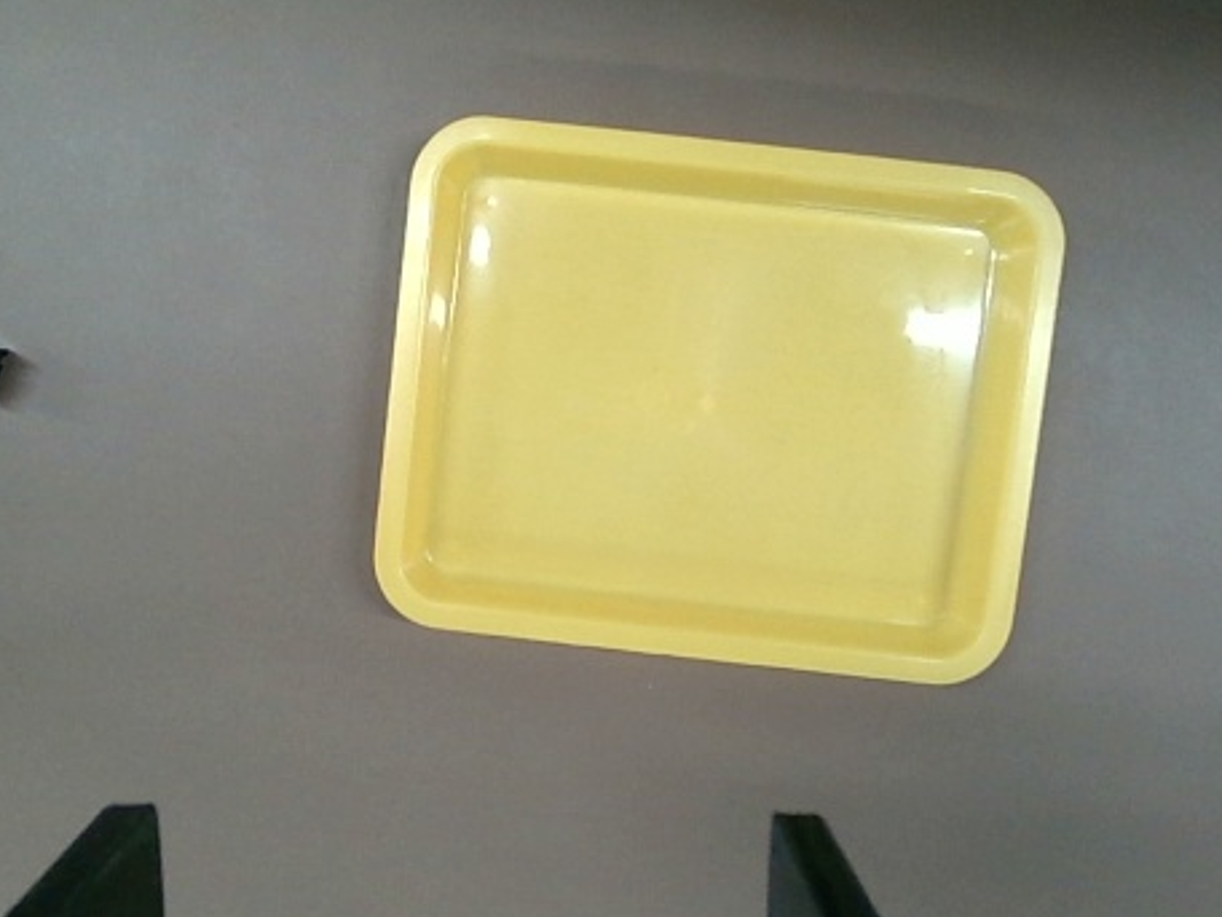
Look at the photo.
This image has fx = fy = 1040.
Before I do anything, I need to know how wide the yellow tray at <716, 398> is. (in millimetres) approx. 333 millimetres
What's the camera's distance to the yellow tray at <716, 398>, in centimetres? approx. 55.7 centimetres
